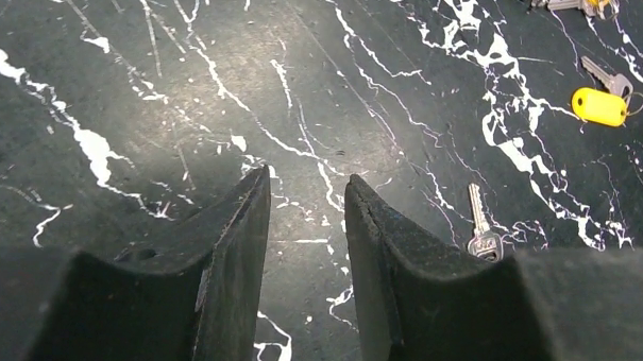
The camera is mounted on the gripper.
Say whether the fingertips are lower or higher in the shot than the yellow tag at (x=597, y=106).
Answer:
Lower
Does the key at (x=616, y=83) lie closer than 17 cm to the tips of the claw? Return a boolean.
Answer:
False
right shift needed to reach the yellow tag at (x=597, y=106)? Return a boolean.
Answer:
True
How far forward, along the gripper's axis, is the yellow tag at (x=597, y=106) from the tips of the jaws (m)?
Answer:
0.120
